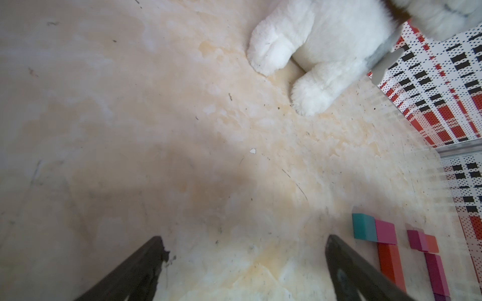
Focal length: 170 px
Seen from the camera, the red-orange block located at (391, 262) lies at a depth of 23cm.
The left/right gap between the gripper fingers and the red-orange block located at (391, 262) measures 20cm right.
